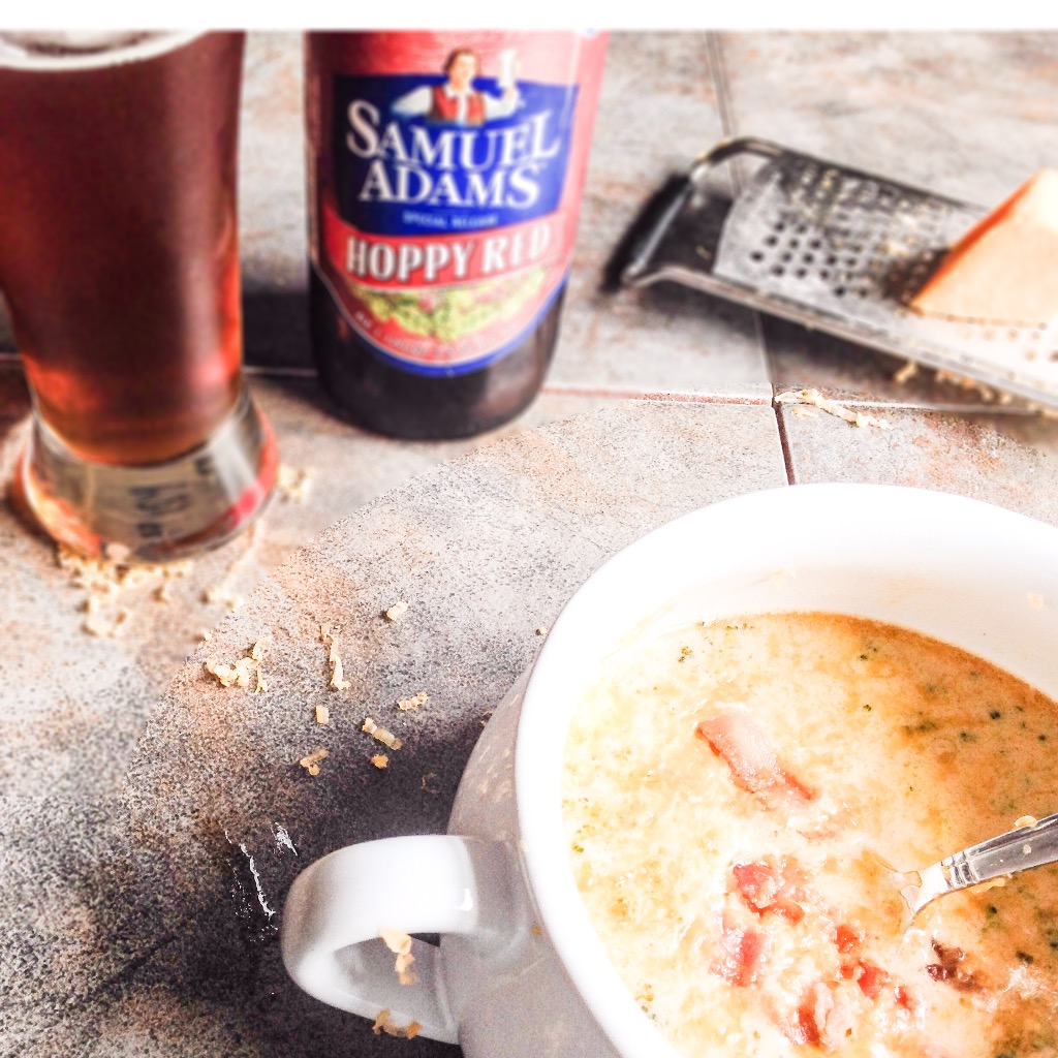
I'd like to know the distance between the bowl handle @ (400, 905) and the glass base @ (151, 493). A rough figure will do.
~24 centimetres
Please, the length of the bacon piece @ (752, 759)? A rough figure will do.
~2 centimetres
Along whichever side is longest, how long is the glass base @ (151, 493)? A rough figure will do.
~7 centimetres
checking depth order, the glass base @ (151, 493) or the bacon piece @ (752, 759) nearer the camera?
The bacon piece
